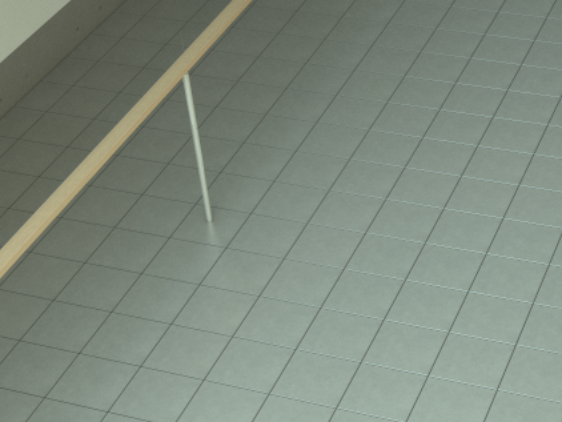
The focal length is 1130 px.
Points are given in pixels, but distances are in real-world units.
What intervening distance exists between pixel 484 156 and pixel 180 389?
2.39 meters

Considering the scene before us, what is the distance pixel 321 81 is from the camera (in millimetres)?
7442

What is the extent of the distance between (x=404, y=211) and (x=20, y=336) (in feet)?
6.82

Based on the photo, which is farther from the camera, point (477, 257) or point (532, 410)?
point (477, 257)

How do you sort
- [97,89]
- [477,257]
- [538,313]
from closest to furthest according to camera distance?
[538,313] < [477,257] < [97,89]

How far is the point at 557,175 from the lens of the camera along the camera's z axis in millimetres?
6379

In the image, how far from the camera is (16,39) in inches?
188

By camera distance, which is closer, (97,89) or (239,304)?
(239,304)

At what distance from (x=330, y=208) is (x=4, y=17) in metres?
2.15

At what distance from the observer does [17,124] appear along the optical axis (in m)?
7.30

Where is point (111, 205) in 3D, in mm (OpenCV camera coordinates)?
(-912, -8, 6487)

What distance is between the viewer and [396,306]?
554 cm

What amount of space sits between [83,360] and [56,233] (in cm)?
108

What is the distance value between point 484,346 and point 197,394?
133 cm

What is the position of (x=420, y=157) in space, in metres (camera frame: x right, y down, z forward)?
(0.78, -0.28, 6.64)

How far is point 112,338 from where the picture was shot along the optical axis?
552 centimetres

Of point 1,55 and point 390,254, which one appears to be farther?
point 390,254

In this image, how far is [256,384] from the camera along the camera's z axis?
5158mm

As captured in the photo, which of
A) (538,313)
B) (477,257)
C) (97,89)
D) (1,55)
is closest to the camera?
(1,55)

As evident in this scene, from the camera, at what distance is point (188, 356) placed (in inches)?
211

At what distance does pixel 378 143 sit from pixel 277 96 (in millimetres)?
831

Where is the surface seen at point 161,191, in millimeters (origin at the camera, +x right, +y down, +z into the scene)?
(-646, -88, 6566)

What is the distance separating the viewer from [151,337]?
18.1 feet
